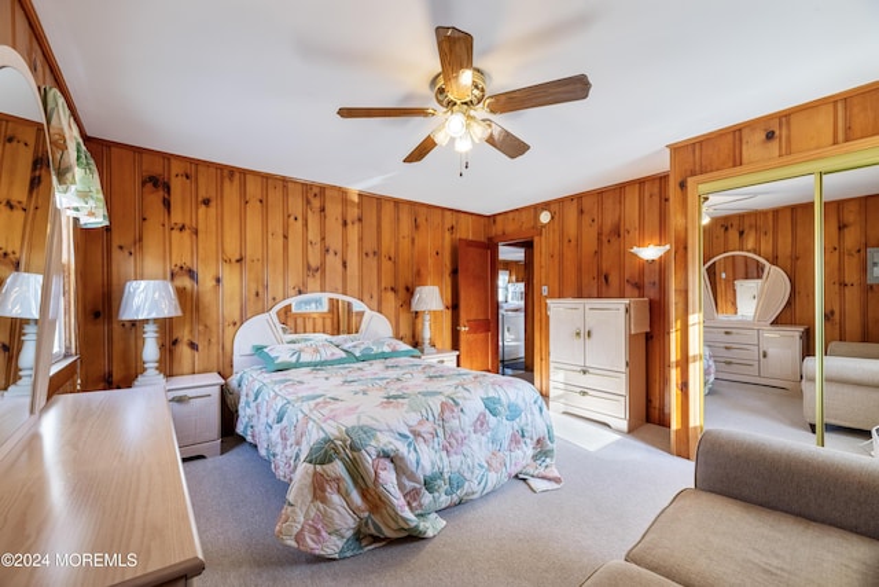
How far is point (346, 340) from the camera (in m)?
3.834
